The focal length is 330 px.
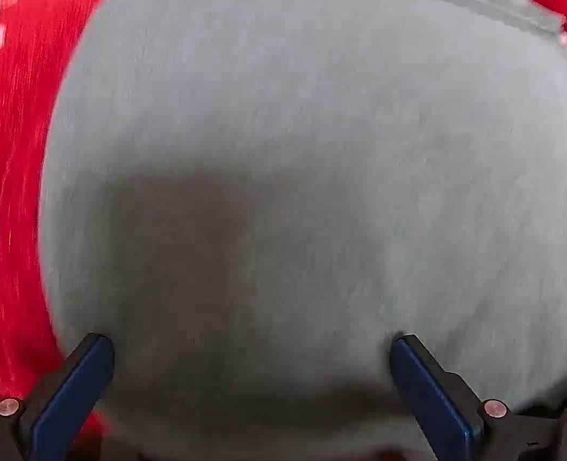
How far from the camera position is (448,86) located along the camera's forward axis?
0.128 metres

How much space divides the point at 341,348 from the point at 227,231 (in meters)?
0.056

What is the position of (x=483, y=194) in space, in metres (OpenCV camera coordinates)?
(0.083, -0.015, 0.119)

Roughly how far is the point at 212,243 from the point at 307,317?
4.0 centimetres

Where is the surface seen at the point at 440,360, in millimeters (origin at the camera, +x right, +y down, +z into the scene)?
(62, 49, 111)

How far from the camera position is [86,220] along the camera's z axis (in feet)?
0.344

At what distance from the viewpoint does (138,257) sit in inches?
4.17

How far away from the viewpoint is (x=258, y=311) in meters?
0.107

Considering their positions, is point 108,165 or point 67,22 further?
point 67,22

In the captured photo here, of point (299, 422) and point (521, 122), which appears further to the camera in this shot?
point (521, 122)

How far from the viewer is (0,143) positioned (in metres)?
0.106

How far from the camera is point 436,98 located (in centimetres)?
12.6

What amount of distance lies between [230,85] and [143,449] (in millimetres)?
142

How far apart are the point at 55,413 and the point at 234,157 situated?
0.098m

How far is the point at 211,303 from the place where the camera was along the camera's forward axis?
107mm

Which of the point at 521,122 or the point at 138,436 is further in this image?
the point at 521,122

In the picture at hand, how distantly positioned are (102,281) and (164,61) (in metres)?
0.089

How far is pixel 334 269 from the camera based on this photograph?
0.365 ft

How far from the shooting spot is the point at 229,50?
120 millimetres

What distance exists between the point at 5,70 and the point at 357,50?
18.3 cm

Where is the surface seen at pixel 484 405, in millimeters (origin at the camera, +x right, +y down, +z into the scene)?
(55, 45, 68)
